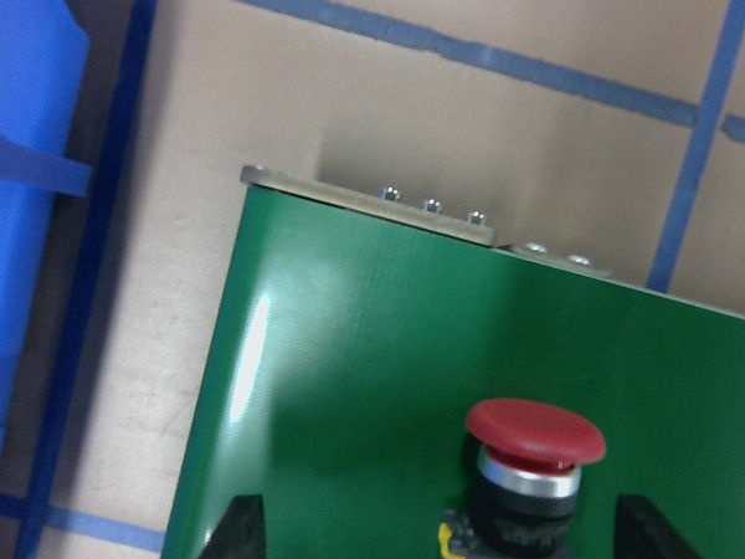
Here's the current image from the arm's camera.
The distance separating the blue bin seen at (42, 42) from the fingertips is 206 millimetres.
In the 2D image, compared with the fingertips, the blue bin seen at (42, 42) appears higher.
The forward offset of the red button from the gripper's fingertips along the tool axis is 10 millimetres.
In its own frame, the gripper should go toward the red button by 24 millimetres to the right and 19 millimetres up.
